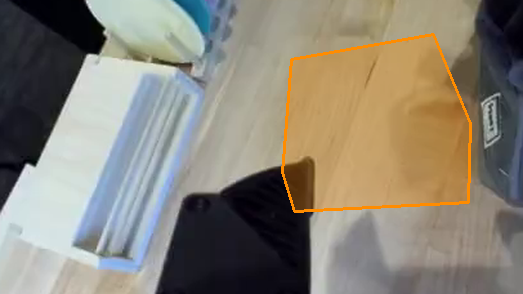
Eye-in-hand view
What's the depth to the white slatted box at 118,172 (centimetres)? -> 44.3
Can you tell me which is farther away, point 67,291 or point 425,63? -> point 67,291
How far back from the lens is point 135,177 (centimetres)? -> 45.4
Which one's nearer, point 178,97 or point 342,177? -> point 342,177
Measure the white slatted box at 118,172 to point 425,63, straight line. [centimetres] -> 29.3
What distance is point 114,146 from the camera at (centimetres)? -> 44.1
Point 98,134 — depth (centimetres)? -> 45.2
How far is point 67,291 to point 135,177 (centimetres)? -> 12.9
